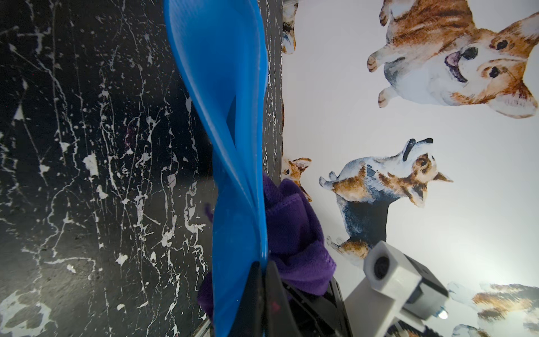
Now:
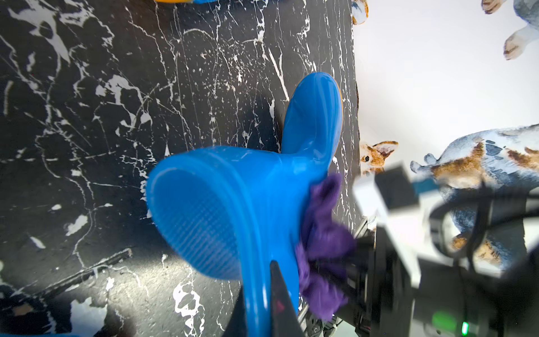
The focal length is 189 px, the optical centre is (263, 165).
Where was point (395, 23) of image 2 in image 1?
[314, 61]
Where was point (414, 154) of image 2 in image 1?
[322, 170]
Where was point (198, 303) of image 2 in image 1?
[47, 319]
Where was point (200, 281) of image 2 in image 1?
[55, 288]
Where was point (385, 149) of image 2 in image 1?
[301, 164]
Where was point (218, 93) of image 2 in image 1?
[117, 67]
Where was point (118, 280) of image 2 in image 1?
out of view
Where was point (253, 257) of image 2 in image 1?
moved
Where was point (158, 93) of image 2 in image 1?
[15, 40]
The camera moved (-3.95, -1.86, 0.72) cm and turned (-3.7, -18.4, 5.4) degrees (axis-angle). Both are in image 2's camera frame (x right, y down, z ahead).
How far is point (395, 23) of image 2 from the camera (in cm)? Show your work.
Match in image 1: (314, 61)
Lens distortion: small, but non-square pixels can throw off triangulation
Estimated depth: about 48.6 cm
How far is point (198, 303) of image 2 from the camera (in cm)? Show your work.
Match in image 1: (47, 319)
Lens distortion: small, but non-square pixels can throw off triangulation
Estimated depth: about 20.9 cm
